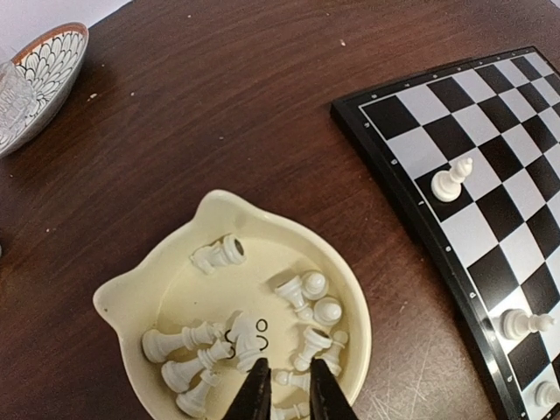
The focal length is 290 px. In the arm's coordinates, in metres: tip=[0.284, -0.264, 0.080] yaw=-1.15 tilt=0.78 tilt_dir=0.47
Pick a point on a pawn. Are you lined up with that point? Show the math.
Pawn: pixel (318, 341)
Going straight down, the gripper lands at: (296, 355)
Error right in the picture ≈ 0.011 m
Error up in the picture ≈ 0.007 m
Picture right, in the arm's axes = (cos(yaw), sin(yaw)) = (cos(-1.15), sin(-1.15)) = (0.408, -0.913)
Picture up, in the arm's axes = (-sin(yaw), cos(yaw)) = (0.913, 0.408)
Move = error right * picture right + error up * picture up = 0.011 * (0.408, -0.913) + 0.007 * (0.913, 0.408) = (0.011, -0.007) m
Target = tip + move = (0.284, -0.264) + (0.011, -0.007) = (0.295, -0.271) m
Distance to move = sqrt(0.011^2 + (-0.007)^2) = 0.013 m
Lined up (within 0.02 m)? 0.013 < 0.02, so yes
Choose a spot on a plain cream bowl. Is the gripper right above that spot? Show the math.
Plain cream bowl: pixel (166, 295)
Going straight down, the gripper lands at: (296, 355)
Error right in the picture ≈ -0.077 m
Error up in the picture ≈ 0.030 m
Picture right, in the arm's axes = (cos(yaw), sin(yaw)) = (cos(-1.15), sin(-1.15)) = (0.408, -0.913)
Picture up, in the arm's axes = (-sin(yaw), cos(yaw)) = (0.913, 0.408)
Move = error right * picture right + error up * picture up = -0.077 * (0.408, -0.913) + 0.030 * (0.913, 0.408) = (-0.004, 0.083) m
Target = tip + move = (0.284, -0.264) + (-0.004, 0.083) = (0.280, -0.181) m
Distance to move = sqrt((-0.004)^2 + 0.083^2) = 0.083 m
Lined up (within 0.02 m)? 0.083 >= 0.02, so no
